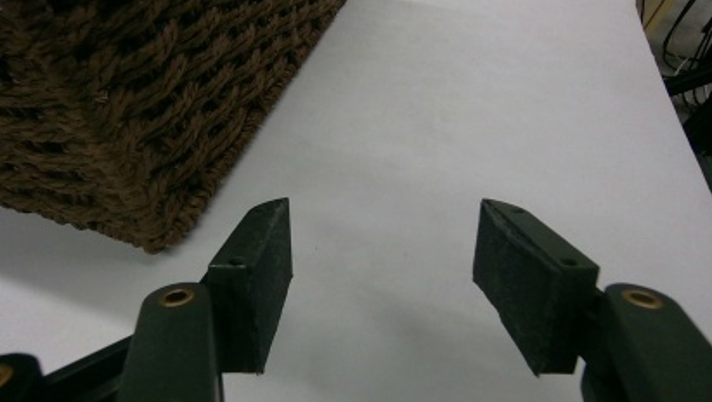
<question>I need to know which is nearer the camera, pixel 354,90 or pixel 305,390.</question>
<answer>Pixel 305,390.</answer>
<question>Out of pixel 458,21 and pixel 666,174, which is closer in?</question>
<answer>Pixel 666,174.</answer>
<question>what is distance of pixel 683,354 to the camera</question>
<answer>5.4 cm.</answer>
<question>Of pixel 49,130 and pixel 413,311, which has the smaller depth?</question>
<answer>Pixel 49,130.</answer>
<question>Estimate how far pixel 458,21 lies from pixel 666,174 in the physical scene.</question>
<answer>17.4 cm.</answer>
